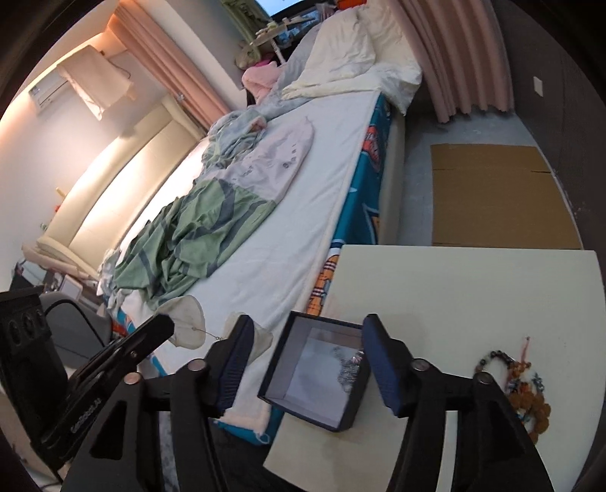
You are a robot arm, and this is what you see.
- Find out if pixel column 427, row 299 is farther than 100 mm from the camera
Reply YES or NO.
- YES.
- Work out how far pixel column 390, row 218 is from pixel column 225, row 239.
- About 460 mm.
- Ranking pixel column 478, row 275 and pixel column 240, row 150 by distance from the camera, which comes out farther?
- Pixel column 240, row 150.
- How far is pixel column 390, row 218 from where the picture was taken?
- About 649 mm.
